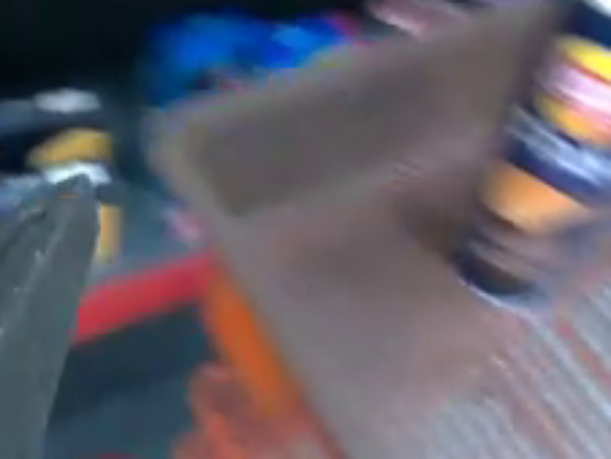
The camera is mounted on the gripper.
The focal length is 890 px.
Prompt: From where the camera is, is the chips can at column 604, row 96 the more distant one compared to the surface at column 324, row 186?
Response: Nope

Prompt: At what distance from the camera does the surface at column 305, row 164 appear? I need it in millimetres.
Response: 460

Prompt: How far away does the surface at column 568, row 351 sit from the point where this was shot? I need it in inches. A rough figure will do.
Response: 18

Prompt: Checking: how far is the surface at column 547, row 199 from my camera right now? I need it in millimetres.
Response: 411

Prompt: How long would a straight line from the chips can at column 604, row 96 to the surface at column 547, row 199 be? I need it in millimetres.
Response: 68

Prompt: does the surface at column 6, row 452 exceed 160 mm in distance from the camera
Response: Nope

